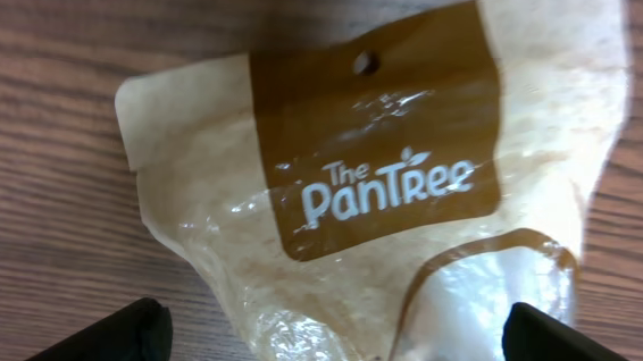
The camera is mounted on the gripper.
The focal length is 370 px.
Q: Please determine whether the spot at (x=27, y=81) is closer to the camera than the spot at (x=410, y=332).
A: Yes
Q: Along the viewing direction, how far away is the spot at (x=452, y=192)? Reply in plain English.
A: Approximately 12.1 cm.
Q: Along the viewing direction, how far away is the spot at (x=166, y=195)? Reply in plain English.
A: 12.2 cm or so.
